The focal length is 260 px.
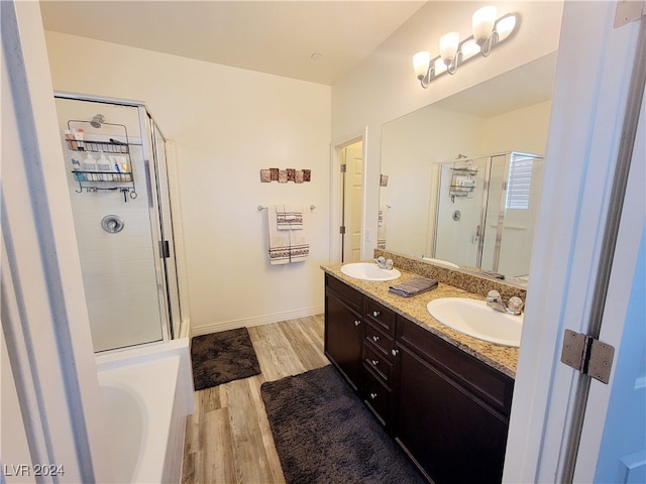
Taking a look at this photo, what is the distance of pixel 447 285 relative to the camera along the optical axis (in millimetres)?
1689

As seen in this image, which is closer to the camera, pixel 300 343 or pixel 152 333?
pixel 152 333

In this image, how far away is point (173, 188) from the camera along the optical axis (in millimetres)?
2430

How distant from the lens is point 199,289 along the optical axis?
106 inches

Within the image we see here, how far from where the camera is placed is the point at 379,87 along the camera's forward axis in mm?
2219

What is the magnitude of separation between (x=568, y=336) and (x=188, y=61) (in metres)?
3.12

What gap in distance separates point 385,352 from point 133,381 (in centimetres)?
138

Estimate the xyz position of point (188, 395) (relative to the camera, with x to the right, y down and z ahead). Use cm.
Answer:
(-89, 101, 173)

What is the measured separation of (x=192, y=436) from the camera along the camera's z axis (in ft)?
5.29

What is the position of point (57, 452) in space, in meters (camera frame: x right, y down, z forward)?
(-0.42, 0.33, 0.42)

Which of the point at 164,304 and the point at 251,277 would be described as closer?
the point at 164,304

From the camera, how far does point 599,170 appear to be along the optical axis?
1.72 ft

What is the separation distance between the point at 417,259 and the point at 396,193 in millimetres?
590

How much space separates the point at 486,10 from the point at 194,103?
232cm

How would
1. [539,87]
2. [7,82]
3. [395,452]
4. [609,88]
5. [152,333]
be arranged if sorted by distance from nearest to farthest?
[7,82], [609,88], [539,87], [395,452], [152,333]

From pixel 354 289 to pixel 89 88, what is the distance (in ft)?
8.67

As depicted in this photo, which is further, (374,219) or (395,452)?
(374,219)

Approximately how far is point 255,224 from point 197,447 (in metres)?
1.90

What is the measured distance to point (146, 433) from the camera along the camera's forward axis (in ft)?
3.71

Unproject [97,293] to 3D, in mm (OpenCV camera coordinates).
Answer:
(-1888, 435, 2205)

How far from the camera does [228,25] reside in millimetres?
1938

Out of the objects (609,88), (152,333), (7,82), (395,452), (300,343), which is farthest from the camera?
(300,343)

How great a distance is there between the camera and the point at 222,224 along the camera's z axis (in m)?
2.70
